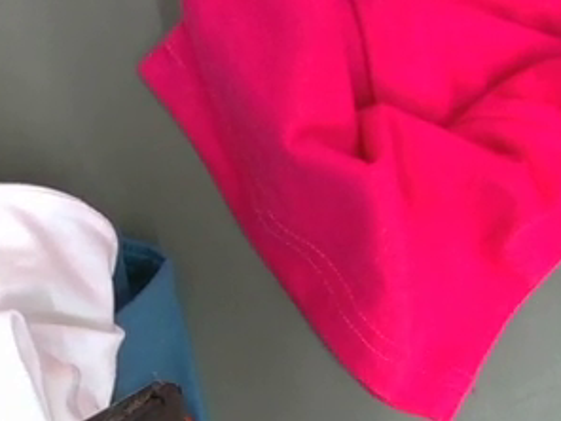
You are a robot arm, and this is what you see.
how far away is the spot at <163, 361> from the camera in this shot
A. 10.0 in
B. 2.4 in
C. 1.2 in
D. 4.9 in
A.
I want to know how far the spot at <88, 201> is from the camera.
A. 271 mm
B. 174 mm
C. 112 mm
A.
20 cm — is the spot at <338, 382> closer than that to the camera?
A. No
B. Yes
A.
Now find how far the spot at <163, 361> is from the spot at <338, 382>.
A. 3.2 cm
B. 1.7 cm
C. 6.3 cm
C.
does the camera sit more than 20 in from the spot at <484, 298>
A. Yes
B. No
B.
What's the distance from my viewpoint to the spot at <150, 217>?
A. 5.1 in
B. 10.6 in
B.
